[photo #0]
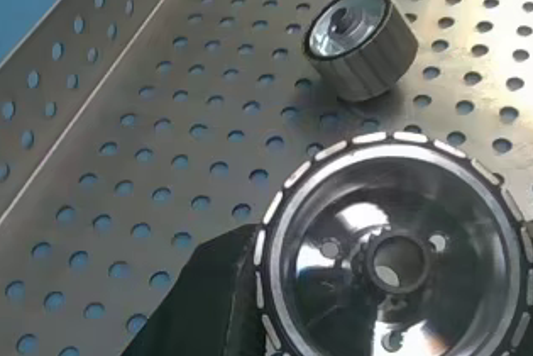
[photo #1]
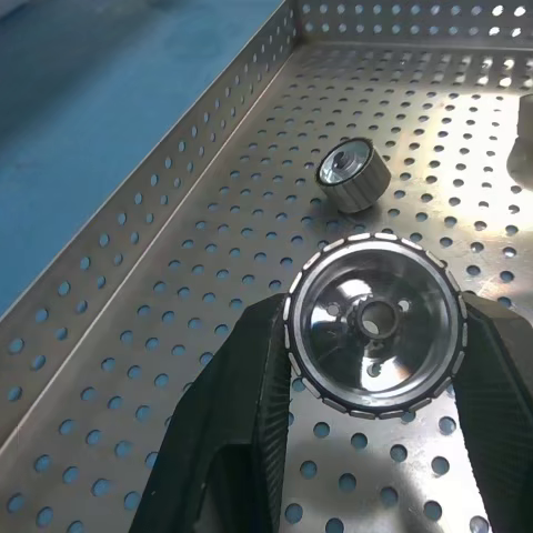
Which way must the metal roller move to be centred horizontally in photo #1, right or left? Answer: left
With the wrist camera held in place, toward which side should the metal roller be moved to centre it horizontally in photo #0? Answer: left
